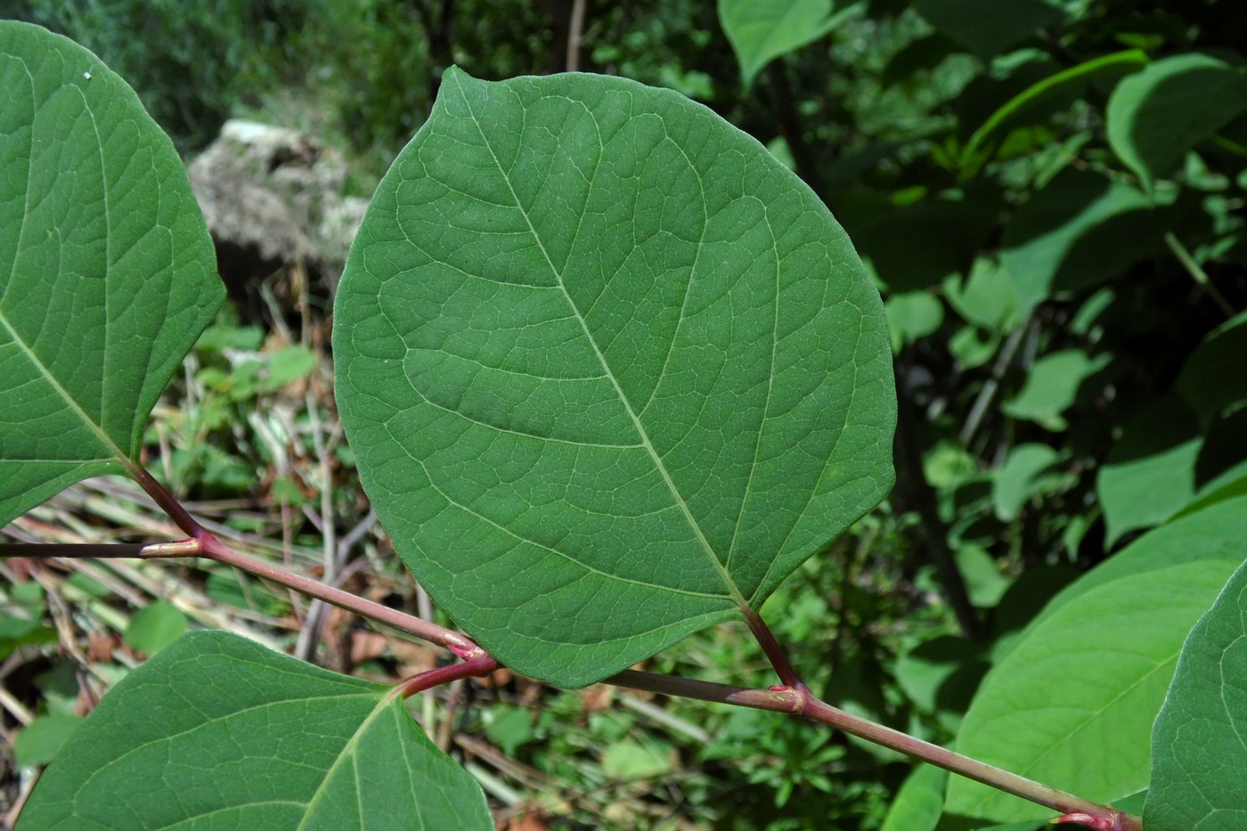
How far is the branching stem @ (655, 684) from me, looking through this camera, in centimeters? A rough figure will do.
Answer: From the viewpoint of this photo, the branching stem @ (655, 684) is 26 centimeters away.
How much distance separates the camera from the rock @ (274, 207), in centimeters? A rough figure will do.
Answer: Along the camera's viewing axis, the rock @ (274, 207) is 159 centimeters out.
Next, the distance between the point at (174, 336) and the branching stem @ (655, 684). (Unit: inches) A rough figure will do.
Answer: A straight line from the point at (174, 336) to the branching stem @ (655, 684) would be 4 inches long.
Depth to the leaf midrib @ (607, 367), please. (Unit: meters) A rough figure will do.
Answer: The estimated depth of the leaf midrib @ (607, 367) from the camera is 0.26 meters.
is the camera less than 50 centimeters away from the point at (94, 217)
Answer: yes
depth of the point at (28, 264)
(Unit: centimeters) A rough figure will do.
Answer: The point at (28, 264) sits 27 centimeters from the camera.
